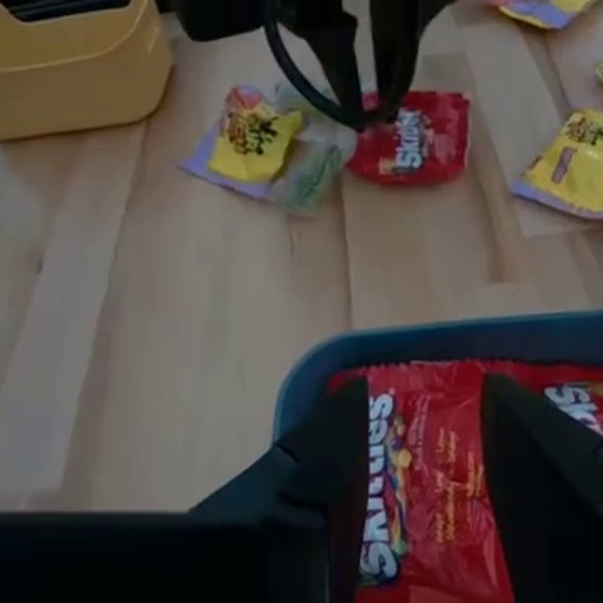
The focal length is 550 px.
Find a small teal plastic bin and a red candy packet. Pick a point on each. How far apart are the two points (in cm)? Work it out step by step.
Small teal plastic bin: at (592, 337), depth ~ 19.5 cm
Red candy packet: at (412, 149), depth ~ 31.6 cm
Offset in the image plane ~ 11.4 cm
Depth offset = 31.6 - 19.5 = 12.1 cm
Distance = sqrt(offset in the image plane**2 + depth offset**2) = sqrt(11.4**2 + 12.1**2) = 16.6 cm
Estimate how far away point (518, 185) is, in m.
0.30
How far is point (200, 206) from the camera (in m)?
0.33
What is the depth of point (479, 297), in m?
0.27
